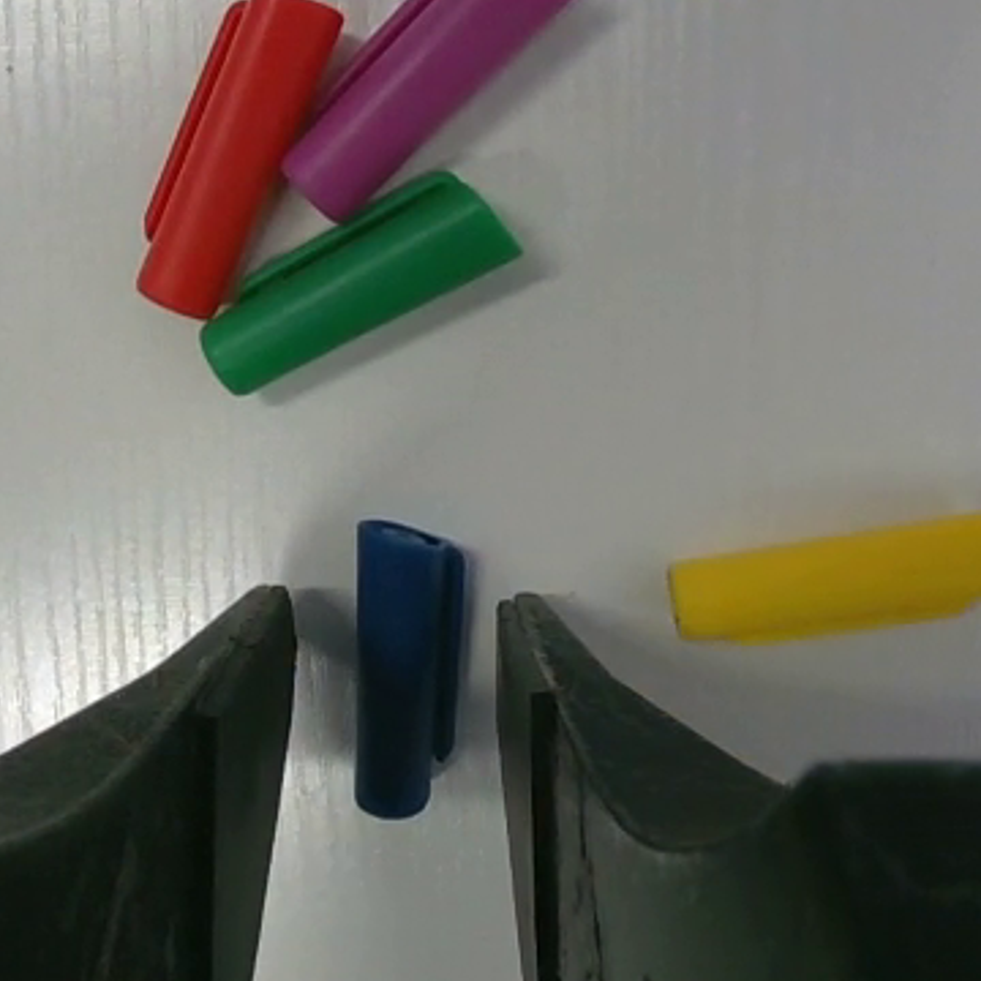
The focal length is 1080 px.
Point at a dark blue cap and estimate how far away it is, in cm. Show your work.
Position in the image: (410, 666)
Endpoints: (409, 816), (413, 530)
Span in pixels = √((413 - 409)² + (816 - 530)²) = 286 px
Real span ≈ 4.2 cm
Distance from the camera = focal length × real span / span in pixels = 1080 × 4.2 / 286 = 15.9 cm
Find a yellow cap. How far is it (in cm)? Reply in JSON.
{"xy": [837, 573], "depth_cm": 13.7}
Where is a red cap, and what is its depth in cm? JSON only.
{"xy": [238, 148], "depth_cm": 13.1}
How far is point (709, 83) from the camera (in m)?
0.133
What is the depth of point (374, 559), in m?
0.146
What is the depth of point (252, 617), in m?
0.134
